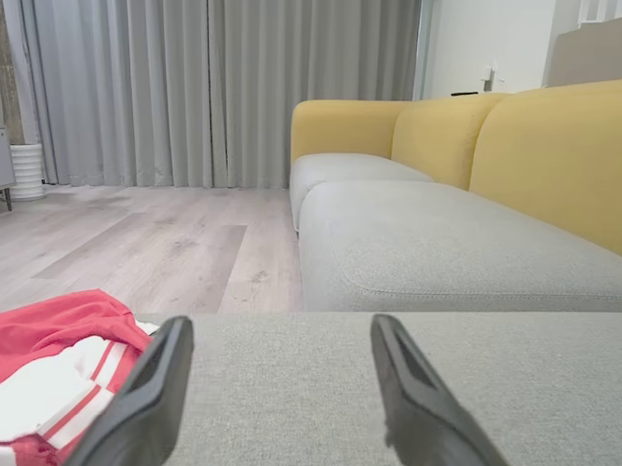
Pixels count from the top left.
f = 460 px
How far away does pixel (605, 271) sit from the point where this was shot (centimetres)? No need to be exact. About 77 centimetres.
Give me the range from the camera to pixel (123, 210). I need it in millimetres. About 2737 millimetres.
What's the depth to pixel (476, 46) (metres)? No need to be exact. About 2.53 metres.
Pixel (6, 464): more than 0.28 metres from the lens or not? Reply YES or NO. NO.
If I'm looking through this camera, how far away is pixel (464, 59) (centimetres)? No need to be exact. About 270 centimetres.
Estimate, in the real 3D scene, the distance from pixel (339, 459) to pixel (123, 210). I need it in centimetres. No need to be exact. About 275 centimetres.
